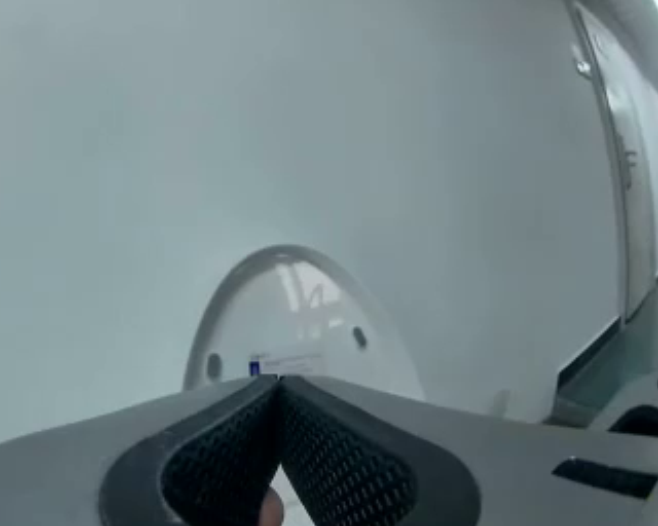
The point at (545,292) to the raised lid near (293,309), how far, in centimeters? About 100.2 centimeters apart.
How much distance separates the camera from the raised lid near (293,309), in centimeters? 55.5 centimeters, roughly.
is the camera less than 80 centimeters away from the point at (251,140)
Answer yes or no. Yes
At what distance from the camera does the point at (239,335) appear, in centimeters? About 50.3 centimeters from the camera.
